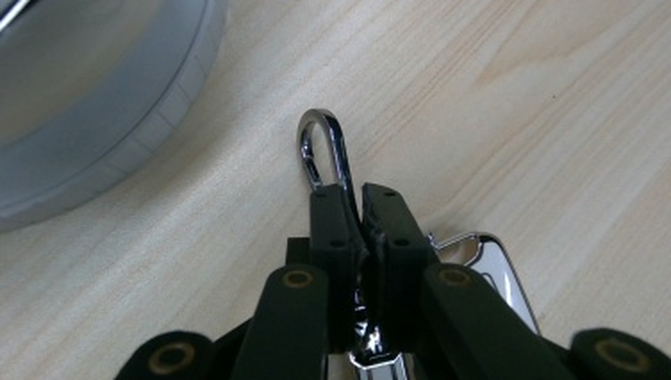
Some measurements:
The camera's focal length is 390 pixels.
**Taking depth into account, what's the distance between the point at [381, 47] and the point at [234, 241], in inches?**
That's roughly 3 inches.

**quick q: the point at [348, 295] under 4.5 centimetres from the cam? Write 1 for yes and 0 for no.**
0

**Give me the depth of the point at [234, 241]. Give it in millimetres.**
Roughly 120 millimetres.

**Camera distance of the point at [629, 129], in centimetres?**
Somewhere near 15 centimetres.

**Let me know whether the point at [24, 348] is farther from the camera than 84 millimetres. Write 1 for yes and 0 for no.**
1

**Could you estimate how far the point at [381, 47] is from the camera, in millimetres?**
Close to 132 millimetres.

